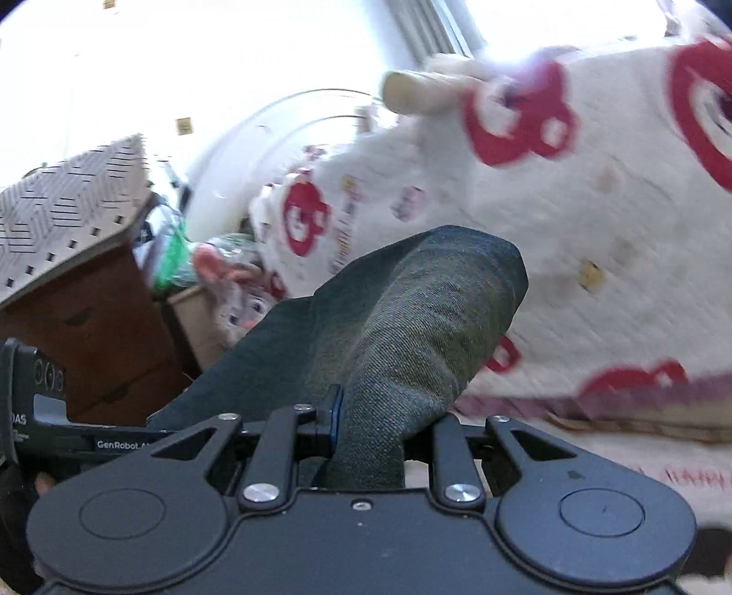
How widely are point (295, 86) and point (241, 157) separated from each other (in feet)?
1.684

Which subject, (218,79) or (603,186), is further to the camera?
(218,79)

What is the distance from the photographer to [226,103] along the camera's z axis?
45.49 inches

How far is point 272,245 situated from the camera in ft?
3.273

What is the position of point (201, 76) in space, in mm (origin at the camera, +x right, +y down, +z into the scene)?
(-693, -1034, 1070)

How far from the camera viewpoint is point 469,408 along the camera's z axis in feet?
2.137

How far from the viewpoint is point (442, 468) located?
6.5 cm

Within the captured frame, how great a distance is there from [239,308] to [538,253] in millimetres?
726

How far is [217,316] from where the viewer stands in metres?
0.892

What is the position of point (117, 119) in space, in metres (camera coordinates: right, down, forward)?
(-0.967, -0.773, 0.902)

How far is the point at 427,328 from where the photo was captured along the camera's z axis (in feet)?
0.366

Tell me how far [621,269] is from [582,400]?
23.8 centimetres

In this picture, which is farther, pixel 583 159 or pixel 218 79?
pixel 218 79

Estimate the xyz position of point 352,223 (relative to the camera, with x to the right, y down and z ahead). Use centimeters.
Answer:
(-2.1, -21.3, 77.2)

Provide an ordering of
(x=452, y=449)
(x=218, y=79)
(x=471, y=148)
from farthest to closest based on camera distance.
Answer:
(x=218, y=79) → (x=471, y=148) → (x=452, y=449)

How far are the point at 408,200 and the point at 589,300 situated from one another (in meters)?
0.392

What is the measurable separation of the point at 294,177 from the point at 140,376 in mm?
690

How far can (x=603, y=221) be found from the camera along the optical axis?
0.370m

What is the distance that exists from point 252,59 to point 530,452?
1.753m

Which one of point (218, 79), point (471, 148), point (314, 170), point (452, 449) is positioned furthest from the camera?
point (218, 79)

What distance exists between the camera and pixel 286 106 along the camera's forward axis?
1.301 m

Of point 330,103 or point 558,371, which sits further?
point 330,103

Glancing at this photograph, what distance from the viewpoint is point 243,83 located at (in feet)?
3.891
